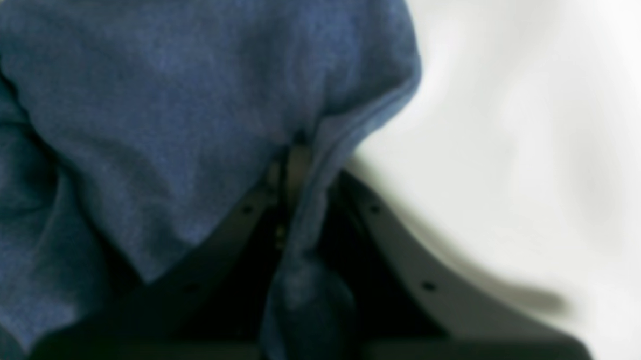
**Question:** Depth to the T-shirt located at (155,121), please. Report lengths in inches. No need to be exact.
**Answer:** 5 inches

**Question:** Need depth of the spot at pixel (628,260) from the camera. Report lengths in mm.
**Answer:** 101 millimeters

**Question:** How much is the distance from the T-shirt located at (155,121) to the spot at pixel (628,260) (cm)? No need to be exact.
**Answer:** 19 centimeters

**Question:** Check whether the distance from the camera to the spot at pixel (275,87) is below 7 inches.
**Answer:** yes

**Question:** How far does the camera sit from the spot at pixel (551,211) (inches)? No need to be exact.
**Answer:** 4 inches

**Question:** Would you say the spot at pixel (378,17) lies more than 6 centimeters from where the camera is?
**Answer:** yes

